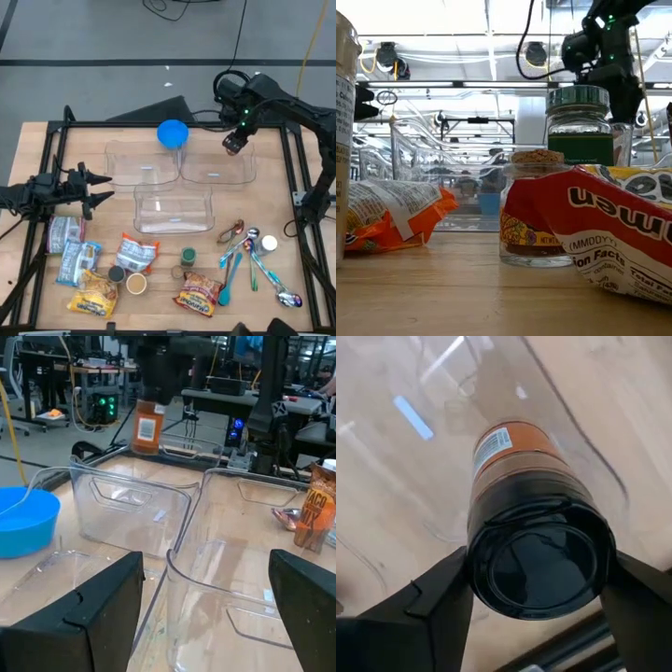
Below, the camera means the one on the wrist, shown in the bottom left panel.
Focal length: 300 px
camera distance: the spot at [28, 392] less than the brown pouch near [314, 504]? Answer yes or no.
no
Guess how far the spot at [254, 393] is from the lens.
104.6cm
distance camera the spot at [161, 544]
41.2cm
Please compute the straight-line distance between the spot at [254, 393] and the brown pouch near [314, 504].
72.4cm
how far the spot at [210, 403] from the spot at [296, 582]
103.9cm
Can you measure the spot at [172, 463] to the spot at [33, 372]?
333.7cm
Who's farther from the camera here, the spot at [172, 463] or the spot at [210, 403]?
the spot at [210, 403]
From the camera, how far is the spot at [296, 582]?
8.4cm
